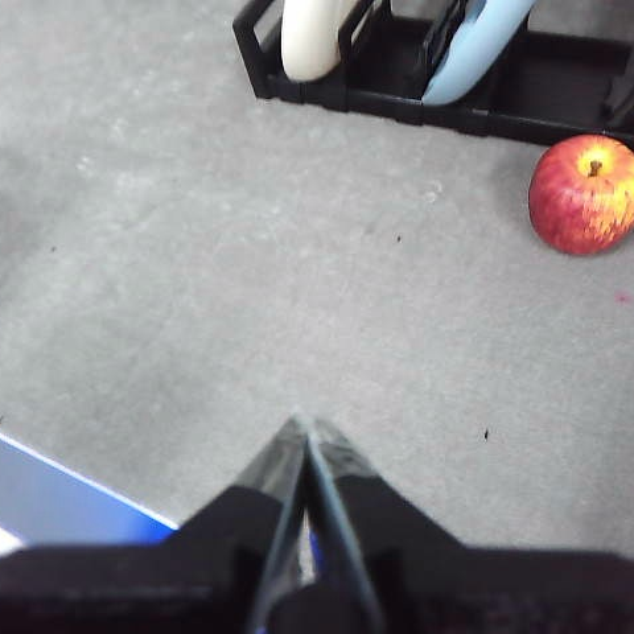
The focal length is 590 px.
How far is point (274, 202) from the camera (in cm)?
49.8
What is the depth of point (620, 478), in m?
0.342
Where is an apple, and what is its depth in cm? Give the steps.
Pixel: (589, 178)
Edge pixels: (567, 251), (605, 137)
Size in the image = √((605 - 567)² + (251 - 137)²) = 120 px
Actual size ≈ 7.5 cm
Distance from the camera = focal length × actual size / size in the image = 590 × 7.5 / 120 = 36.9 cm
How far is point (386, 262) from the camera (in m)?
0.447
